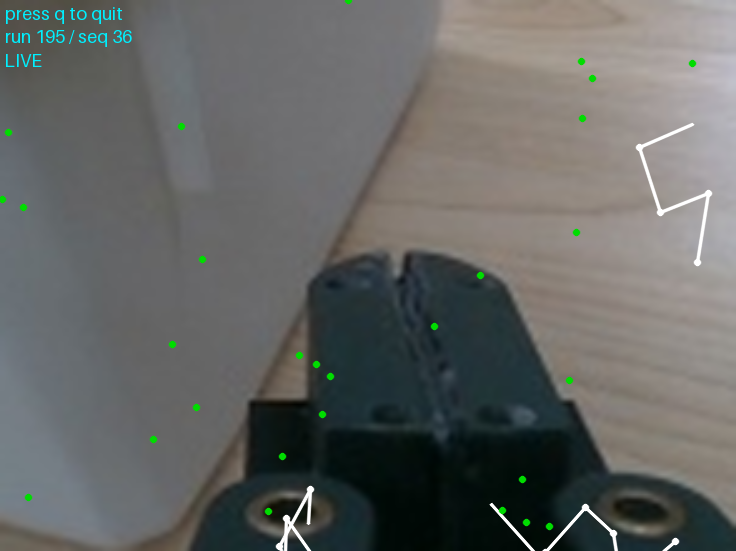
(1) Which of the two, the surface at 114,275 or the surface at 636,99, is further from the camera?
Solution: surface at 636,99
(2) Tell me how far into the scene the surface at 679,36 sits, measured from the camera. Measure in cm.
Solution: 26
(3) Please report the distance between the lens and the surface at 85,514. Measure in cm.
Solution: 16
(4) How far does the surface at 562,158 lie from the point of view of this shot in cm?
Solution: 24
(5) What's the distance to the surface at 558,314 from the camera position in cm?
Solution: 21
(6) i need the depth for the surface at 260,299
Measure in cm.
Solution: 19
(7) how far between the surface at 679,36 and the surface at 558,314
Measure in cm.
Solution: 9
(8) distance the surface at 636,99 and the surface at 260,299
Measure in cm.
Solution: 11
